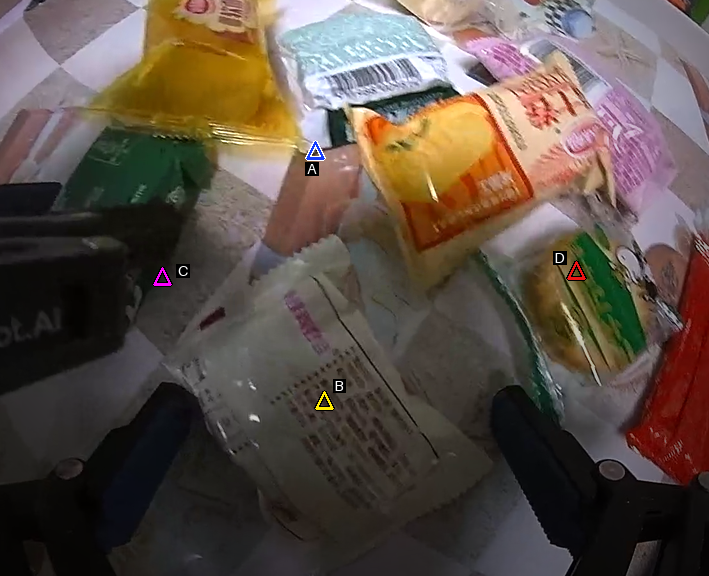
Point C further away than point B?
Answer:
Yes.
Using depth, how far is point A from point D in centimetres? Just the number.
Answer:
10
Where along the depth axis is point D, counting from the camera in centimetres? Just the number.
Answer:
11
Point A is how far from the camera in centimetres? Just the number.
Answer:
14
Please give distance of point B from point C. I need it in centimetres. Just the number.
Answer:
7
